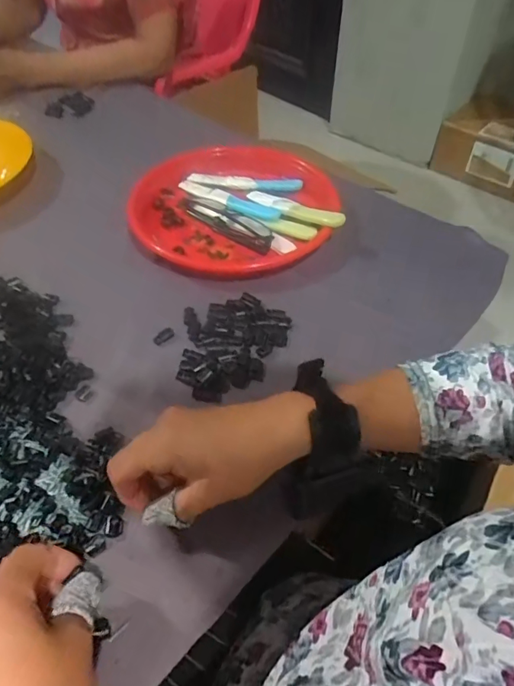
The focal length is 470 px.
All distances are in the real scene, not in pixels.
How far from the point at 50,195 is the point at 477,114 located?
1666 mm

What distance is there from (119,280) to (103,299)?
3.3cm

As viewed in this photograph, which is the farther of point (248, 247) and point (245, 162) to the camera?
point (245, 162)

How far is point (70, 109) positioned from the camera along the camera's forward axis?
2.694 feet

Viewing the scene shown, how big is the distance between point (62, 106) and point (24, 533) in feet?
2.491

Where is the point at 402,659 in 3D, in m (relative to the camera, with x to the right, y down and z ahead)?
(0.066, 0.142, 0.209)

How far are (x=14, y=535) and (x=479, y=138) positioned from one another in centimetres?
180.2

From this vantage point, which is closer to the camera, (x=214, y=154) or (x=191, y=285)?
(x=191, y=285)

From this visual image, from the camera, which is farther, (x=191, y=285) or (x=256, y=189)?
(x=256, y=189)

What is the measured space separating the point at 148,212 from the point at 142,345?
20.6 centimetres

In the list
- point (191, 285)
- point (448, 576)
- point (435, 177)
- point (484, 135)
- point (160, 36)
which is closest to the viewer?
point (448, 576)

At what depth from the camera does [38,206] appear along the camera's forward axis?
0.610 m

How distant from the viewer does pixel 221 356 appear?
0.456 metres

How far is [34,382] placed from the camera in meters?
0.424

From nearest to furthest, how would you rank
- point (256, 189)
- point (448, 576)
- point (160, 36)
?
point (448, 576) → point (256, 189) → point (160, 36)

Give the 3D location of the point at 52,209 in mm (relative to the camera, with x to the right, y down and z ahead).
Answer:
(-269, -176, 614)

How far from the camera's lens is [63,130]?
0.814 meters

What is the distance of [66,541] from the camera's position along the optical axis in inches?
13.24

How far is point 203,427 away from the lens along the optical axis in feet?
1.020

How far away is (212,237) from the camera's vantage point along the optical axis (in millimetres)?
575

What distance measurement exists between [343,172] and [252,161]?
669mm

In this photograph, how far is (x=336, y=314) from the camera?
50.3cm

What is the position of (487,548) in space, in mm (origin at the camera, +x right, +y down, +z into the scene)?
(109, 97, 220)
